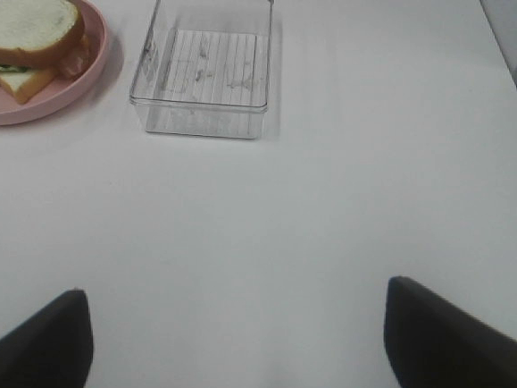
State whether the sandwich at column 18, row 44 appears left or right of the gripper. left
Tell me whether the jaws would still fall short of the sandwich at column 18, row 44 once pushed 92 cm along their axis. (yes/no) no
